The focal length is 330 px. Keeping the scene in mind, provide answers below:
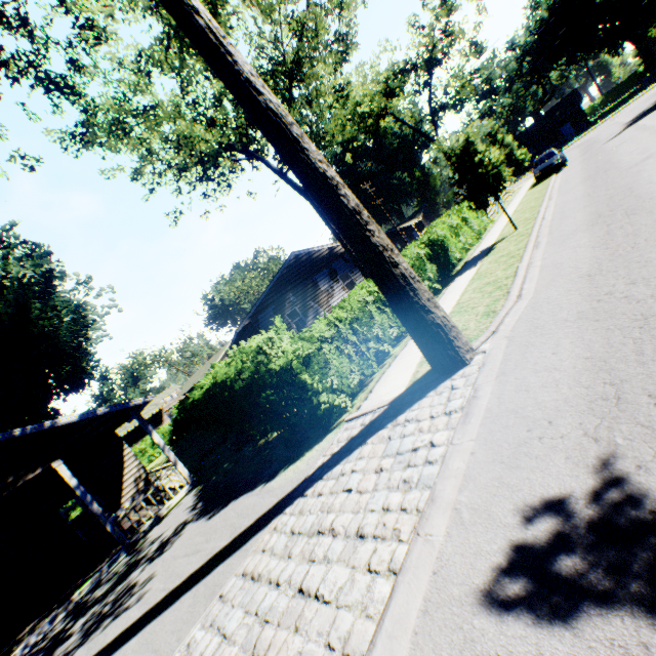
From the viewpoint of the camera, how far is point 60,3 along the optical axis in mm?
10227

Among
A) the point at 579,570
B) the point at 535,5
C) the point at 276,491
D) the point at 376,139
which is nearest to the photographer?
the point at 579,570

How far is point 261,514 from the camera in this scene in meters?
6.43

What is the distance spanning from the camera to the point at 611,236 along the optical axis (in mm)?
7121

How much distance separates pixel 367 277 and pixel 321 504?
17324 millimetres

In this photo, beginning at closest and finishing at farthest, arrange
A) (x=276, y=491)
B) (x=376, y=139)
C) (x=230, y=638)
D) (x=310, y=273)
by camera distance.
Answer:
1. (x=230, y=638)
2. (x=276, y=491)
3. (x=310, y=273)
4. (x=376, y=139)

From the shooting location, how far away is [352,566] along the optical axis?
3645 mm

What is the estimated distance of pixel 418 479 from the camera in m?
4.21

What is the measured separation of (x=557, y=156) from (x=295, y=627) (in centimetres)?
3002

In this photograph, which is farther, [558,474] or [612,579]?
[558,474]

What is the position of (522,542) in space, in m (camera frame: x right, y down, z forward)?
(1.60, 1.76, 2.70)

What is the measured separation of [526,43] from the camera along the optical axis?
187ft

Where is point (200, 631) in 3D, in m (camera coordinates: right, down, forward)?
(-1.73, 4.13, 4.45)

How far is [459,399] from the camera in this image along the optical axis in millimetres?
5258

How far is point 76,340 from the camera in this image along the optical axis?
2033 centimetres

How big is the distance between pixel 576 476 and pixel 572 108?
64527 mm

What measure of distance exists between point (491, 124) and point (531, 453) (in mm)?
54018

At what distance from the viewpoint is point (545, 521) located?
107 inches

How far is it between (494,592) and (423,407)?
11.0 ft

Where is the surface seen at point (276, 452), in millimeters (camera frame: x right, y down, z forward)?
(-1465, 3524, 9281)

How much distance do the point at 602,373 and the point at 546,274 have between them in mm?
4749

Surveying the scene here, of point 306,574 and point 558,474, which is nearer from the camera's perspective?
point 558,474

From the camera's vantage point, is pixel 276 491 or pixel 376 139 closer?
pixel 276 491
